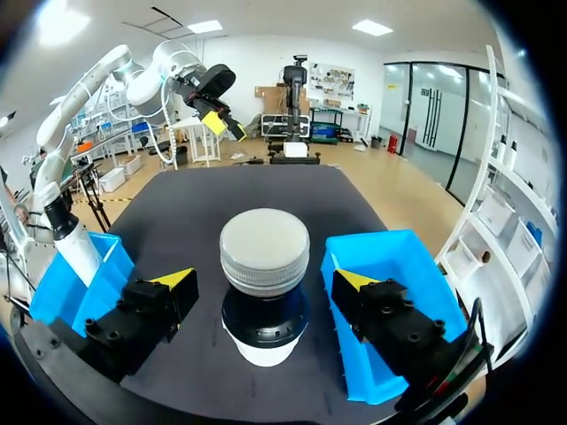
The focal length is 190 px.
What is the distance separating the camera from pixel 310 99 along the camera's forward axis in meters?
3.62

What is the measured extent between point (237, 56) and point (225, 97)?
1.01 metres

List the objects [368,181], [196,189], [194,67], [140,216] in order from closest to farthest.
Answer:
[194,67] < [140,216] < [196,189] < [368,181]

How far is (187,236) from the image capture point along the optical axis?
35.1cm

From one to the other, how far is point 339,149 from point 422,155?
1757mm

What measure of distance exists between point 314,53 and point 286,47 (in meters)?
0.64

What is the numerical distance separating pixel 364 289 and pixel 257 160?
2706 mm

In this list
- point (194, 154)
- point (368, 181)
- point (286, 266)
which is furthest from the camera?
point (194, 154)

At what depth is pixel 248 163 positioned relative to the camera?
2.59 metres

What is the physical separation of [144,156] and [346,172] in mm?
3723

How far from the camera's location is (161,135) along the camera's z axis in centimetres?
308.6

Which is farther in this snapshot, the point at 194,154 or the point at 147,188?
the point at 194,154

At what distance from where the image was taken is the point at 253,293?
0.241 ft

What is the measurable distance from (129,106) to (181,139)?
61.68 inches

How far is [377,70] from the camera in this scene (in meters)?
3.12

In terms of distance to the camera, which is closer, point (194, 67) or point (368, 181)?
point (194, 67)

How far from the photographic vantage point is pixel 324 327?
20.9 centimetres

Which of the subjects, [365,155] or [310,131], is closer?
[365,155]

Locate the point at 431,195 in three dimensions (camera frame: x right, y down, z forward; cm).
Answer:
(232.6, -18.2, 202.2)

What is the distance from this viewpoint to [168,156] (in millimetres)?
2499

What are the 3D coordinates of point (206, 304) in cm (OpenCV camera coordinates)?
(-9.7, 14.1, 23.5)

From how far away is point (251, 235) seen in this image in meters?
0.08

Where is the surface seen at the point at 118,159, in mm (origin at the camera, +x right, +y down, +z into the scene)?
(-3383, -1043, 2946)
